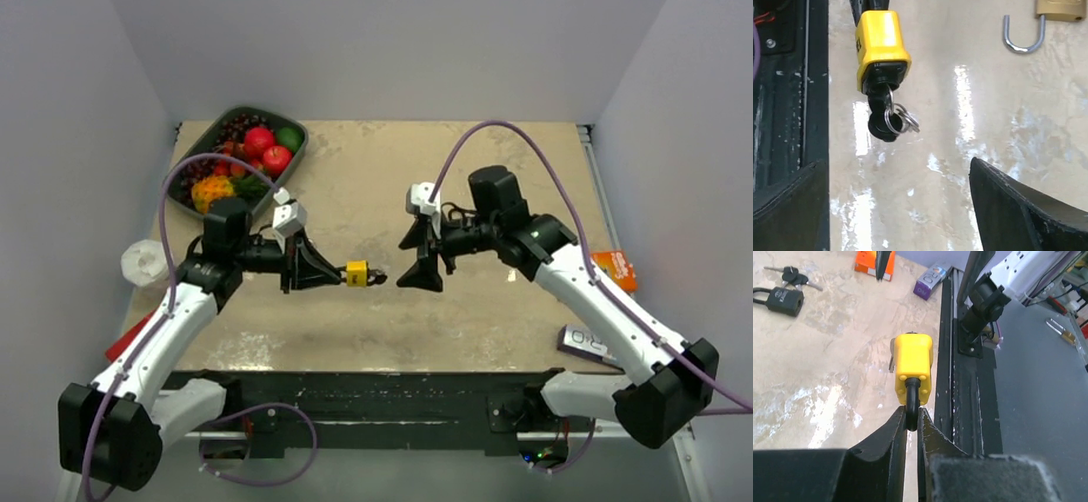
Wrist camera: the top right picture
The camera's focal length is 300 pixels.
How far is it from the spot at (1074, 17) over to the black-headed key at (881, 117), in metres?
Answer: 0.378 meters
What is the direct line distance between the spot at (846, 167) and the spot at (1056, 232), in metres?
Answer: 0.353 meters
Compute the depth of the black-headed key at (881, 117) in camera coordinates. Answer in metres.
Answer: 0.180 meters
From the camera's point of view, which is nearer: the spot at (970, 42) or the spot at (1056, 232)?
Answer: The spot at (1056, 232)
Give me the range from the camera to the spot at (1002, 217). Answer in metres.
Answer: 0.103 meters
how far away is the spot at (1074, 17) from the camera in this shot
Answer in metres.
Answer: 0.434 meters
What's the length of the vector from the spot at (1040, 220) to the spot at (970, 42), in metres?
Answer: 0.393 meters
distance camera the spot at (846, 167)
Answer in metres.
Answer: 0.396 meters
